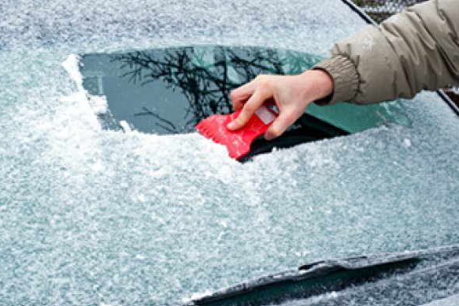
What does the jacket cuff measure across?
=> 0.07 metres.
